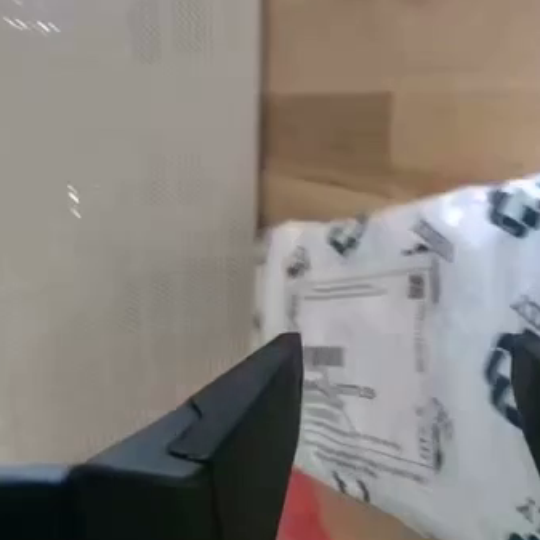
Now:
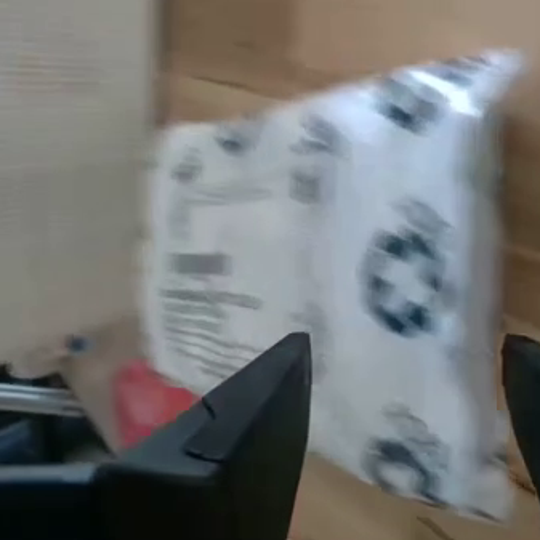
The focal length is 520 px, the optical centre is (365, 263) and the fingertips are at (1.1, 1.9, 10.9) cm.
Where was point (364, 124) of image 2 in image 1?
[475, 231]
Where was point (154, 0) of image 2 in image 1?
[257, 112]
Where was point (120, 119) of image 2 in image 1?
[230, 218]
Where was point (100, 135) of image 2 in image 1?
[211, 234]
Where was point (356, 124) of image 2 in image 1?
[466, 230]
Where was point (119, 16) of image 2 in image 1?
[227, 130]
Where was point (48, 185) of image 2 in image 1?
[169, 281]
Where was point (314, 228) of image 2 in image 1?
[429, 326]
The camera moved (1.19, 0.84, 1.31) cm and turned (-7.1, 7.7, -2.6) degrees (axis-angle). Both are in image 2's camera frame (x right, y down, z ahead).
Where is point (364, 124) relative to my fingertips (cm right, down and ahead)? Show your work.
Match in image 1: (475, 231)
Lens distortion: small
Without the rotation = (475, 231) rotated by (7.1, -7.7, 2.6) degrees = (407, 170)
Parallax in y = 170 - 124 = 46 px
Pixels from centre = 170 - 263 = -93 px
Depth = (focal length · move down - pixels from centre · move ahead) / parallax = (520 · 0.84 - (-93) · 1.31) / 46 = (436.8 - (-121.83)) / 46 = 558.63 / 46 = 12.1 cm
Right of the camera = (x - centre x) · depth / focal length = (364 - 365) · 12.1 / 520 = 0.0 cm
Down from the camera = (y - centre y) · depth / focal length = (124 - 263) · 12.1 / 520 = -3.2 cm
From the fingertips = (right, down, depth) - fingertips = (0.0, -3.2, 12.1) - (1.1, 1.9, 10.9) = (-1.1, -5.1, 1.2) cm
Between the fingers? no
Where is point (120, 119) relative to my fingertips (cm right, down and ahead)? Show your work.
Match in image 1: (230, 218)
Lens distortion: small
Without the rotation = (230, 218) rotated by (7.1, -7.7, 2.6) degrees = (152, 140)
Parallax in x = 152 - 120 = 32 px
Pixels from centre = 152 - 365 = -213 px
Depth = (focal length · move right - pixels from centre · move ahead) / parallax = (520 · 1.19 - (-213) · 1.31) / 32 = (618.8 - (-279.03)) / 32 = 897.83 / 32 = 28.1 cm
Right of the camera = (x - centre x) · depth / focal length = (120 - 365) · 28.1 / 520 = -13.2 cm
Down from the camera = (y - centre y) · depth / focal length = (119 - 263) · 28.1 / 520 = -7.8 cm
From the fingertips = (right, down, depth) - fingertips = (-13.2, -7.8, 28.1) - (1.1, 1.9, 10.9) = (-14.3, -9.7, 17.2) cm
Between the fingers? no
